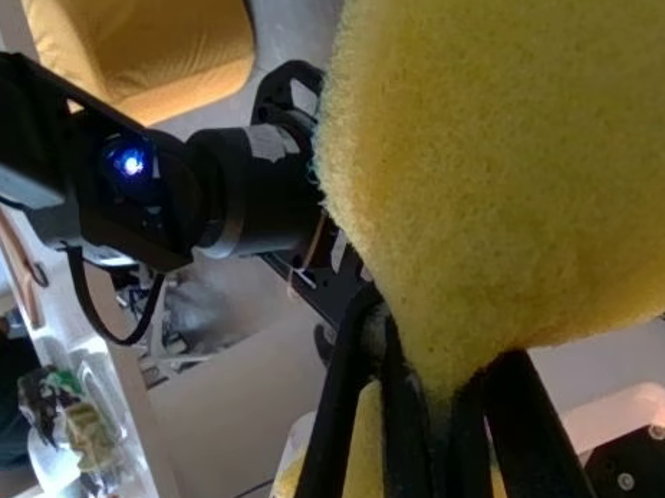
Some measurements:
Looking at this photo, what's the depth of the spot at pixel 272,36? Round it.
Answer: 237 cm.
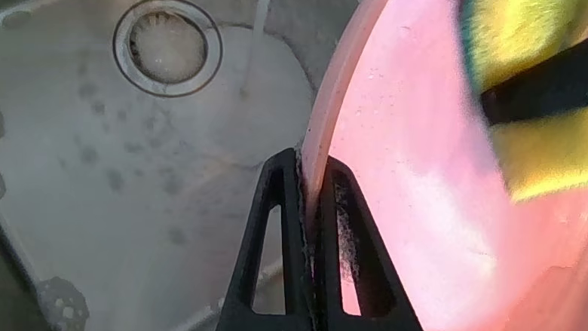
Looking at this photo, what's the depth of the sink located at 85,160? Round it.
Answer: 48 cm.
